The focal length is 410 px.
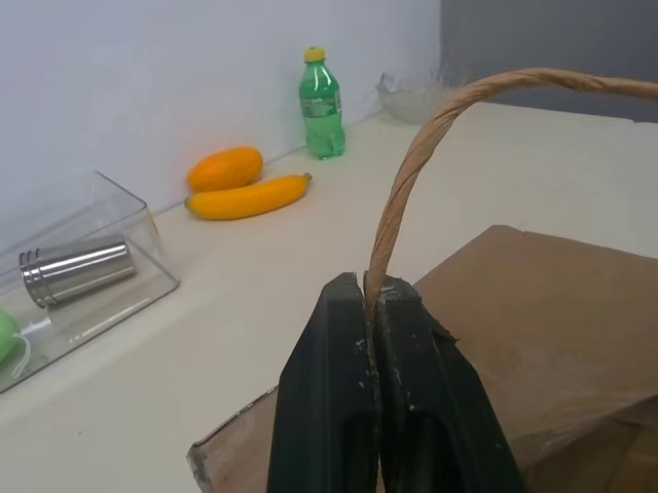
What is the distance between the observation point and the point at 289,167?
642mm

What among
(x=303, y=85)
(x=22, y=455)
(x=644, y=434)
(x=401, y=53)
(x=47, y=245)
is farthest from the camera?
(x=401, y=53)

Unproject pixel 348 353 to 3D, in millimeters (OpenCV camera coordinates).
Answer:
(3, 17, 64)

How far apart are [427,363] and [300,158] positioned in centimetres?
62.9

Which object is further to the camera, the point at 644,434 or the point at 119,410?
the point at 119,410

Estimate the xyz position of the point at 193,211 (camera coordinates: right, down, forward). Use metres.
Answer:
(-0.173, -0.048, 0.524)

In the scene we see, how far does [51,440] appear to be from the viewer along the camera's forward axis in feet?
0.948

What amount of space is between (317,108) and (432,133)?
1.825 ft

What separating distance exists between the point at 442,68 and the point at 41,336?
87.1cm

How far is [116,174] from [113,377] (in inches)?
11.20

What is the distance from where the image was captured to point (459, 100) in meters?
0.077

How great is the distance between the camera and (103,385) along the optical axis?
0.323m

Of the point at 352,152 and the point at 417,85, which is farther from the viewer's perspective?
the point at 417,85

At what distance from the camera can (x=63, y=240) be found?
48.5 cm

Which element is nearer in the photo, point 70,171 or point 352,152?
point 70,171

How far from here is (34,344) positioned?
366 millimetres

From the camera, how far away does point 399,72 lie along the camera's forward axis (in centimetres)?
81.4

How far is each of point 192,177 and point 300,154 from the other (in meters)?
0.192

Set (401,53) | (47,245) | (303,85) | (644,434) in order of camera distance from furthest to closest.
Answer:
(401,53) > (303,85) > (47,245) > (644,434)

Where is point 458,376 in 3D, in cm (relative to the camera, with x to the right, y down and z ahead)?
(2.0, 2.0, 6.3)

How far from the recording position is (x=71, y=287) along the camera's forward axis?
40.1 centimetres

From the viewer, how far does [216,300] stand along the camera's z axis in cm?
39.1

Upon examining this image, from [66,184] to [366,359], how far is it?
523 millimetres
